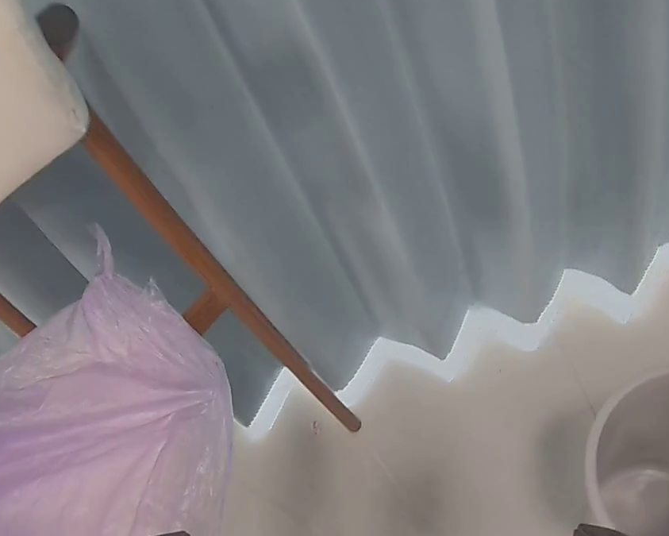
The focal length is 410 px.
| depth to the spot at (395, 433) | 67.3 cm |
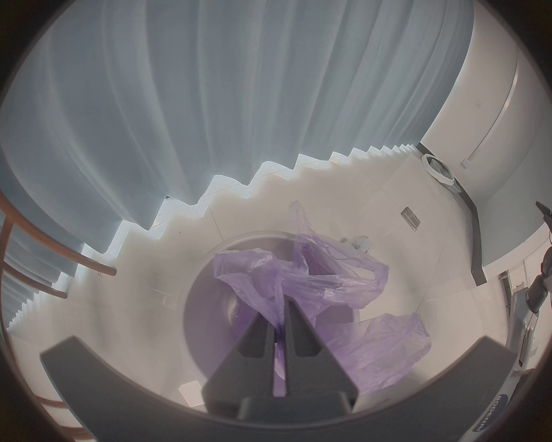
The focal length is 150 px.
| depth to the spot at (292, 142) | 50.9 cm |
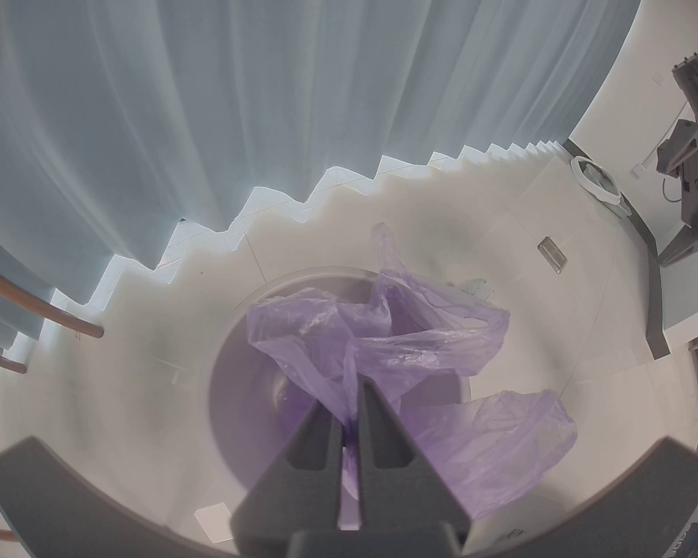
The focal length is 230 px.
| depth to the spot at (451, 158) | 77.3 cm |
